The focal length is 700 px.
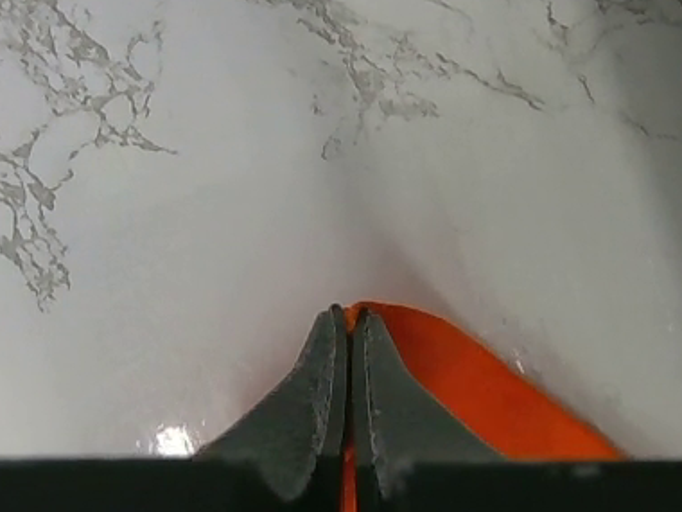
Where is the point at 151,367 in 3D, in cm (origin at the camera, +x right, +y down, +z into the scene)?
(-5.2, 3.0, 19.5)

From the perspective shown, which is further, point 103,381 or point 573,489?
point 103,381

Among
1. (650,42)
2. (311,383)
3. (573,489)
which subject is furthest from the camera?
(650,42)

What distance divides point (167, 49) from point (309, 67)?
1.55 inches

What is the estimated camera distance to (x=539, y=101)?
186 millimetres

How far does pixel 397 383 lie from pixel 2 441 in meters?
0.14

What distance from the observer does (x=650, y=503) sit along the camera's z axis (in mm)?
33

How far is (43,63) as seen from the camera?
0.19 metres

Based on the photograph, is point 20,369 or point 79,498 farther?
point 20,369

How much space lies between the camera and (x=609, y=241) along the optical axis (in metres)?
0.19

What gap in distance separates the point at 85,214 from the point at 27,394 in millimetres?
52

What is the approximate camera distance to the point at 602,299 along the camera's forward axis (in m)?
0.19

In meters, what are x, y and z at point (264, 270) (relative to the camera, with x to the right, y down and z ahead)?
(-0.021, 0.004, 0.192)

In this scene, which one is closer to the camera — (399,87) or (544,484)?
(544,484)

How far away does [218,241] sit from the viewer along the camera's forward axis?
7.57 inches

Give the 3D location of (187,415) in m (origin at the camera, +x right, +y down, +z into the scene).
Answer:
(-0.042, 0.044, 0.194)

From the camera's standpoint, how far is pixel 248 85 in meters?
0.19

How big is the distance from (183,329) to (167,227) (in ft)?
0.09

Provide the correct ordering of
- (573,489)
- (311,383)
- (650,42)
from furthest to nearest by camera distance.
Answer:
(650,42), (311,383), (573,489)

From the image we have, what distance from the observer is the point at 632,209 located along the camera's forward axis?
185 millimetres

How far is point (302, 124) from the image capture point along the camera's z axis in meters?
0.19

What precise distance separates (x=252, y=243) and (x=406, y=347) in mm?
50

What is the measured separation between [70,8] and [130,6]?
1.7 cm
